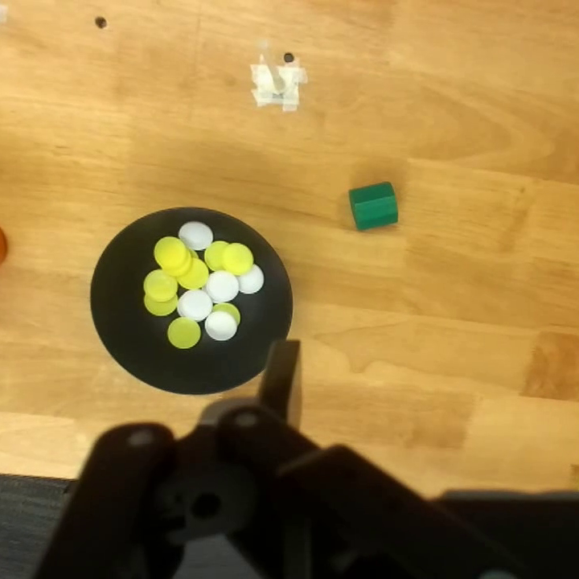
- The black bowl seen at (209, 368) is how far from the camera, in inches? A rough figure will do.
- 22 in from the camera.
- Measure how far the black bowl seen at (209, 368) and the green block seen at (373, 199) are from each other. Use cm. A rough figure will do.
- Around 22 cm.
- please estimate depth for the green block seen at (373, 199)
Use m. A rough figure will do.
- 0.52 m, roughly.
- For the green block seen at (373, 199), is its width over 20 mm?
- Yes
